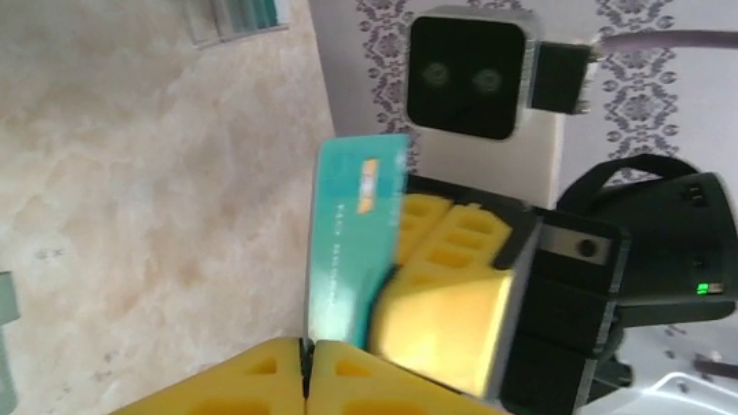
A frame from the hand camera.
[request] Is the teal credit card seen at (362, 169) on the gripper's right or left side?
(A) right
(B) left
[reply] A
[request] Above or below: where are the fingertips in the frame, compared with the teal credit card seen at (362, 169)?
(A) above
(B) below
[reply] B
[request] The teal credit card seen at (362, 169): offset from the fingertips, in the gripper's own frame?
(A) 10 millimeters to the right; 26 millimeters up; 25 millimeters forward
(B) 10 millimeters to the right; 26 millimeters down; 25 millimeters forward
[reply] A
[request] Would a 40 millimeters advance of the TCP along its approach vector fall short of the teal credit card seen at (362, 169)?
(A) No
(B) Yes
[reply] A
